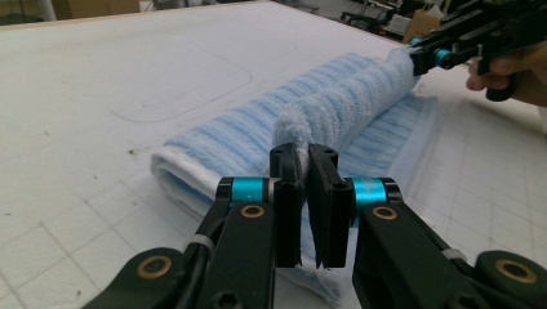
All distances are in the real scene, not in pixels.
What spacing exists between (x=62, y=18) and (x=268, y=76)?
234.4 centimetres

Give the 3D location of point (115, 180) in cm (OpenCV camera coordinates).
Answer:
(-9.0, 1.5, 15.8)

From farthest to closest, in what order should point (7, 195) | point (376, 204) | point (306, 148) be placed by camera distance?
1. point (7, 195)
2. point (306, 148)
3. point (376, 204)

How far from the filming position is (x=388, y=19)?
3.163 metres

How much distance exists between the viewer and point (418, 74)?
26.8cm

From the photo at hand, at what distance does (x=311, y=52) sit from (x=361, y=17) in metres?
3.343

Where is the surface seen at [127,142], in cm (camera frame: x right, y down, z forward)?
(-9.7, -0.8, 18.5)

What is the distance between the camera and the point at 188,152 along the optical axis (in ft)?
0.431

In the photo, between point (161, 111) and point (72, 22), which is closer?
point (161, 111)

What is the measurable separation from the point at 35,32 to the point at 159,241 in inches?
12.01

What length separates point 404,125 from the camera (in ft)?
0.839

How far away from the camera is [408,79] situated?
0.259 m

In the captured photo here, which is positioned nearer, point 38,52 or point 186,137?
point 186,137

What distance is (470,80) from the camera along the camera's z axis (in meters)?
0.319

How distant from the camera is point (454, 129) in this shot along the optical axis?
0.276 metres

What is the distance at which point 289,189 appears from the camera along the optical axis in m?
0.077

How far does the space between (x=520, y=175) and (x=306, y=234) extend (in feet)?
0.734

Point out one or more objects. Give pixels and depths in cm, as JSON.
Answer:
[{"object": "raised roll", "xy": [348, 97], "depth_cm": 18.9}]
